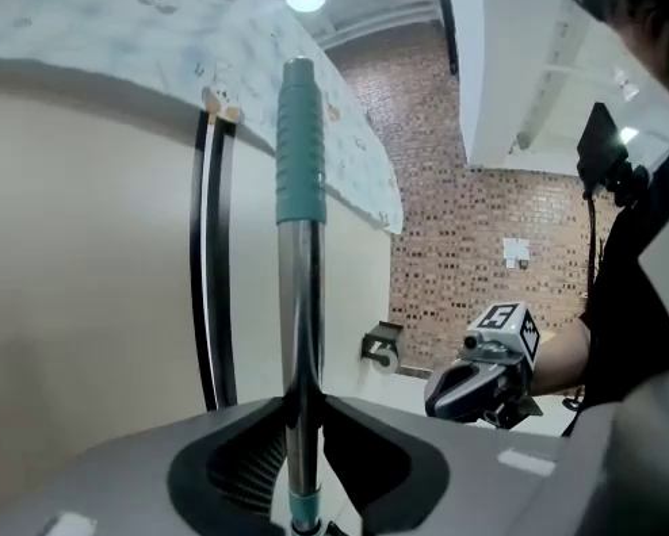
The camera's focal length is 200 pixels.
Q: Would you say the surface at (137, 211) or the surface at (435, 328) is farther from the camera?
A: The surface at (435, 328).
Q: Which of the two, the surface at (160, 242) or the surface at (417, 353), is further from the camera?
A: The surface at (417, 353).
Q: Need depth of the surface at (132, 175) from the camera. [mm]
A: Roughly 134 millimetres.
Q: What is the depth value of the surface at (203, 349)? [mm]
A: Roughly 193 millimetres.
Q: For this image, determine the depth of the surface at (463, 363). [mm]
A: Roughly 242 millimetres.
